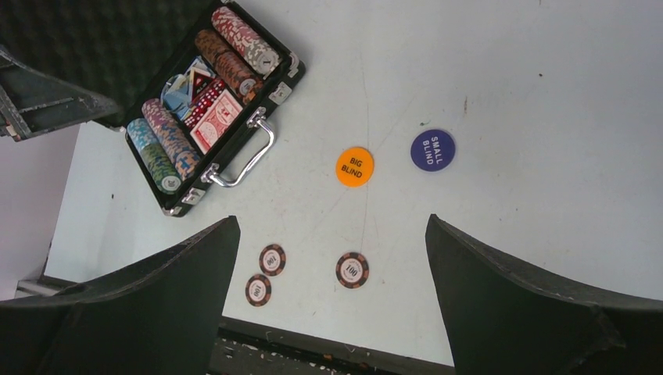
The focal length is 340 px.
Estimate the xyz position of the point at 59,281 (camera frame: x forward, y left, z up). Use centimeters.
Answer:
(64.4, 53.0, -18.2)

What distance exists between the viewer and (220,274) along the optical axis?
12.3 cm

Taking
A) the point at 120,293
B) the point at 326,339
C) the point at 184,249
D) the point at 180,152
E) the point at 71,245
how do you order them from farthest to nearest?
the point at 71,245 > the point at 180,152 > the point at 326,339 > the point at 184,249 > the point at 120,293

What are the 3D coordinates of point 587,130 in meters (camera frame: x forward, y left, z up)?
(0.312, -0.237, 0.054)

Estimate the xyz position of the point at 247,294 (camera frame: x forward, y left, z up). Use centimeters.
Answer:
(44.1, 11.4, -14.0)

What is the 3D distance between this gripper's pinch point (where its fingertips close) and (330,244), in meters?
0.260

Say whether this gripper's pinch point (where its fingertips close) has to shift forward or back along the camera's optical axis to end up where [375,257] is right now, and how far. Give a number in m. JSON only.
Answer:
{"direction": "forward", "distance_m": 0.227}

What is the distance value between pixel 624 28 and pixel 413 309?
0.339 metres

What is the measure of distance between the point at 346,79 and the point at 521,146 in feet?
0.740

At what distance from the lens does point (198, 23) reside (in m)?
0.539

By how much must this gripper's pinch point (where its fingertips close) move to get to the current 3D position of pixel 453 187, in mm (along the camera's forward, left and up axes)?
(205, -128, 17)

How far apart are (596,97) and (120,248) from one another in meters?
0.699

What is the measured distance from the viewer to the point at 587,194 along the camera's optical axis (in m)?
0.302

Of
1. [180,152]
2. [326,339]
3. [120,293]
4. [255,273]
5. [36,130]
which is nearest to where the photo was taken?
[120,293]

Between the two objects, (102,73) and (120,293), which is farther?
(102,73)

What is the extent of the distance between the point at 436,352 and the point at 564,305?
0.309 m

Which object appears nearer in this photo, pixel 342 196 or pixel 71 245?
pixel 342 196

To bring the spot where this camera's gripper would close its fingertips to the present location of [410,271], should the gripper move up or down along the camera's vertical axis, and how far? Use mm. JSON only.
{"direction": "down", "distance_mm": 72}

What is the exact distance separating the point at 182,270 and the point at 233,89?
435 mm

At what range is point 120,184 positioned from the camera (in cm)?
61.4

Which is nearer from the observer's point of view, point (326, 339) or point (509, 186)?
point (509, 186)

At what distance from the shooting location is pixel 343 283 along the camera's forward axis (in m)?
0.387

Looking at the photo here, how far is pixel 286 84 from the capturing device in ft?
1.501

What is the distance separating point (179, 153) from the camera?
49.3 cm

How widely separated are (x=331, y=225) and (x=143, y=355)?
337 mm

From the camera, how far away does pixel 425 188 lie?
0.368 meters

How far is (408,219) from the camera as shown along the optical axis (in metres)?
0.369
